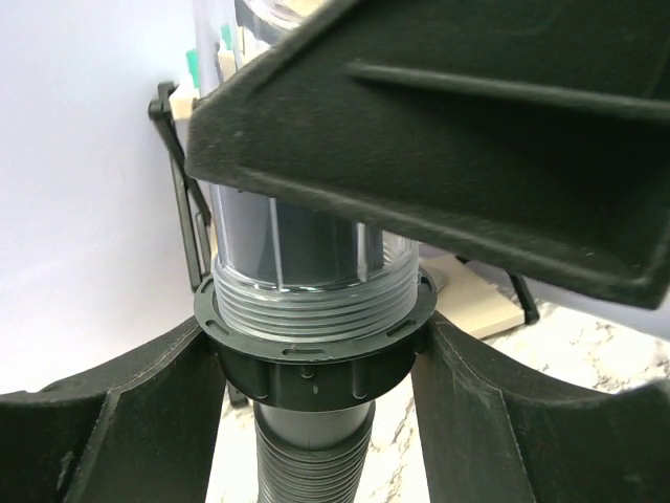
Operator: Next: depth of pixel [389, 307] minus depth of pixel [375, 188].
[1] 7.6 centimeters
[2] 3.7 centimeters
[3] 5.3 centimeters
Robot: 2
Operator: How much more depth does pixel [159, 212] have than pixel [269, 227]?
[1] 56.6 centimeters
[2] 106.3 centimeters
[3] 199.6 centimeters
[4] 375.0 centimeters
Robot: 1
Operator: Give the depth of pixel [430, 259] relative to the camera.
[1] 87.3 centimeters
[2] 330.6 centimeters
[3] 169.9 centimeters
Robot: 1
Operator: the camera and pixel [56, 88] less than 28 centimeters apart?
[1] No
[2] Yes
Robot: 1
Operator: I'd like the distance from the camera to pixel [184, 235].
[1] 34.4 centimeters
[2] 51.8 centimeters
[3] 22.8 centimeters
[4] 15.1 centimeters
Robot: 2
